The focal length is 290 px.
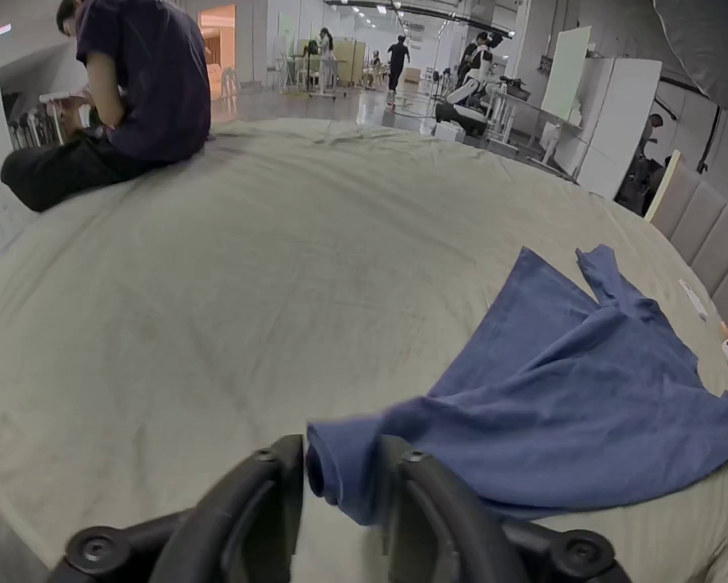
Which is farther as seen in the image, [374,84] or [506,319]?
[374,84]

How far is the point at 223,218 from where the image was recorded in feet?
1.161

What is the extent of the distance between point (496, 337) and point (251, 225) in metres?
0.313

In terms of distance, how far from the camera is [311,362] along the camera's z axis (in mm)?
217

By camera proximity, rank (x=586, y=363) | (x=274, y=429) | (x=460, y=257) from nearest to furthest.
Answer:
(x=274, y=429)
(x=586, y=363)
(x=460, y=257)

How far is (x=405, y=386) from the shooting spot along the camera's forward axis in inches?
8.39

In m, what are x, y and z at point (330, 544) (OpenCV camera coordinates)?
(-0.017, 0.149, 0.126)

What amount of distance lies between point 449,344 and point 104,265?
16.18 inches

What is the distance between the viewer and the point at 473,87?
3.039 metres

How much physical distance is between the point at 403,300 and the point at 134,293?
0.282 meters

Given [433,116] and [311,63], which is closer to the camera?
[433,116]

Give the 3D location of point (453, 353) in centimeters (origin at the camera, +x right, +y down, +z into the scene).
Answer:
(8.0, 5.3, 24.2)

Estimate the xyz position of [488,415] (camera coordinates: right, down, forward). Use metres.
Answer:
(0.091, 0.088, 0.184)

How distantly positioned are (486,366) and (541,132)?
559.8cm

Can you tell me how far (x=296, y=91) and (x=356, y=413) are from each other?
6.147m

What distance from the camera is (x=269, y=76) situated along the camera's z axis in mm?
4983

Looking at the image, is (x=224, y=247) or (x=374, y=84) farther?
(x=374, y=84)

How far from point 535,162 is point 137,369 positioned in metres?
4.265

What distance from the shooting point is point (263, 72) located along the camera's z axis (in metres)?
4.930

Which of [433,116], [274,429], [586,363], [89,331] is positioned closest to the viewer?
[274,429]

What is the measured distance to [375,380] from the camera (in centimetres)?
21.4

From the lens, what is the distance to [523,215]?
1.642 feet

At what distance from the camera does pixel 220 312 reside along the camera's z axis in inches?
9.44
